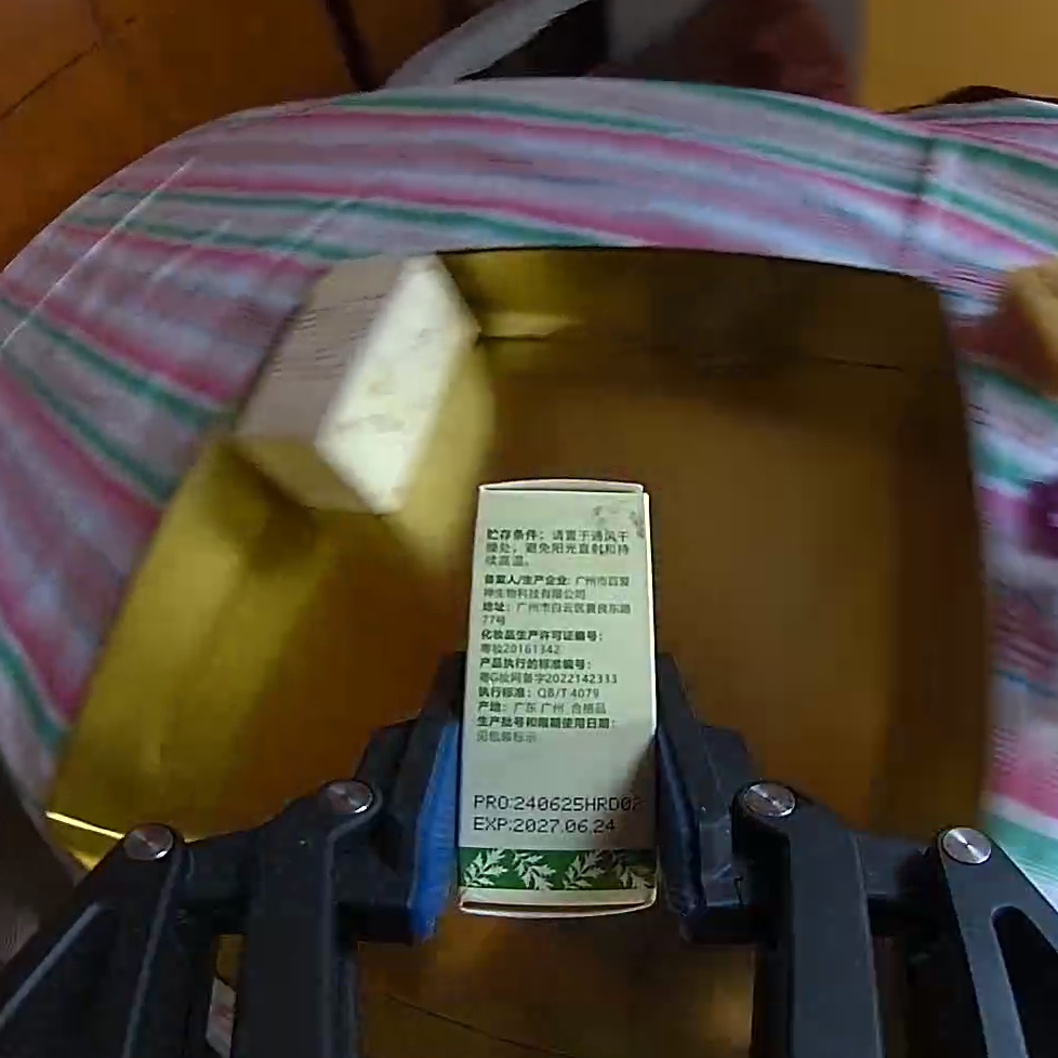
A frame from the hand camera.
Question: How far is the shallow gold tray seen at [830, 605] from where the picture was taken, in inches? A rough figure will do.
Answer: 8 in.

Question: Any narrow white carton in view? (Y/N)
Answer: Y.

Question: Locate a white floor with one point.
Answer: I don't see a white floor.

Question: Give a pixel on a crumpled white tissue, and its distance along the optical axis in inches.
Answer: No crumpled white tissue in view, so I can't say.

